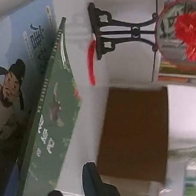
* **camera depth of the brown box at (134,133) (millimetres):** 687
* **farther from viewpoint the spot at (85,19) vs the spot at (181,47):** spot at (181,47)
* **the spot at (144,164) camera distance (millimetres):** 619
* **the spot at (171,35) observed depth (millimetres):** 474
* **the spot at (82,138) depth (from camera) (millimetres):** 432
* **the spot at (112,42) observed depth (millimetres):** 522
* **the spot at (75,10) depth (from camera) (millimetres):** 353
